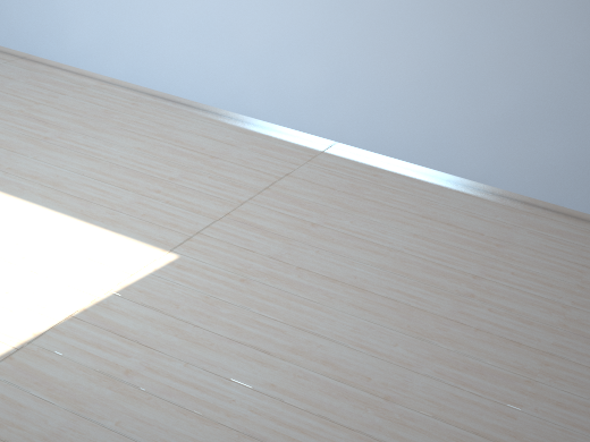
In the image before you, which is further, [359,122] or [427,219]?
[359,122]

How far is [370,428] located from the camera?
356cm

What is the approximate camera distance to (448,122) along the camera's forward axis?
581 cm

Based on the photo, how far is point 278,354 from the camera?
3908mm

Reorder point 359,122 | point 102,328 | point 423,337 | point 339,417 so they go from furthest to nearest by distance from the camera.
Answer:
point 359,122 > point 423,337 > point 102,328 > point 339,417

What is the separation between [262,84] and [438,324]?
2447 mm

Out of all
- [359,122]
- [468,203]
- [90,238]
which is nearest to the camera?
[90,238]

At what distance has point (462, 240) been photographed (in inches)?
203

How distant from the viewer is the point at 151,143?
19.0ft

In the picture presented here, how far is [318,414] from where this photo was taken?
141 inches

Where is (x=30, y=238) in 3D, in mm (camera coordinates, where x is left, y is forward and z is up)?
(1184, 4470, -79)

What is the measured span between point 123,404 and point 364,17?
3.13 m

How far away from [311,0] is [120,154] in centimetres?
147

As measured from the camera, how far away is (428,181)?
231 inches

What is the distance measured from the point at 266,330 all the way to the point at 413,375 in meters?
0.60

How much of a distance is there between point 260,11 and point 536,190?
195 centimetres

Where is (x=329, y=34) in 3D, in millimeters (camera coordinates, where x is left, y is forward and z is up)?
(-207, 5941, 1111)

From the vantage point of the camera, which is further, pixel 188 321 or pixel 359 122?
pixel 359 122

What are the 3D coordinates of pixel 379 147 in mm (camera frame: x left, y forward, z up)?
(-506, 6045, 440)

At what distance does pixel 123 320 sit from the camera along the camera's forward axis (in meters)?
3.96

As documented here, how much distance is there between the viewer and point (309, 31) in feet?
19.7

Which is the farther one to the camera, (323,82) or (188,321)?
(323,82)

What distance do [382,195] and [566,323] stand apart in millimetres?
1404
